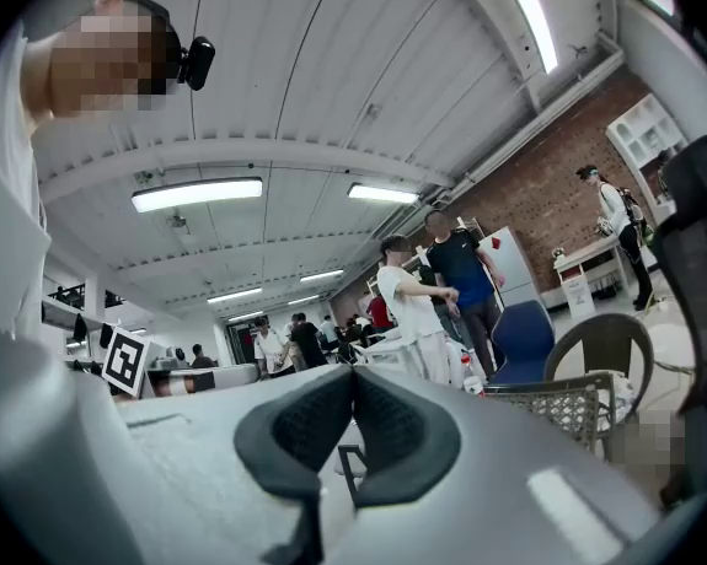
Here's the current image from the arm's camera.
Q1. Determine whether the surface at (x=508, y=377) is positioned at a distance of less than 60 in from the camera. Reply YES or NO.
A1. YES

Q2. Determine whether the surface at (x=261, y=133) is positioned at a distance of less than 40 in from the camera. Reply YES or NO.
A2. NO

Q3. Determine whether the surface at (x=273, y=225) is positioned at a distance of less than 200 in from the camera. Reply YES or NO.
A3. YES

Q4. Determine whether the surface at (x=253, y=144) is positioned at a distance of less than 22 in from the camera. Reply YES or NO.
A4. NO

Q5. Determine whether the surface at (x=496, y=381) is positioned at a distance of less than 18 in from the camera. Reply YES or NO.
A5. NO

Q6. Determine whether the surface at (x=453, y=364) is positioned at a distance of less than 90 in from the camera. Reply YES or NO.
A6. YES

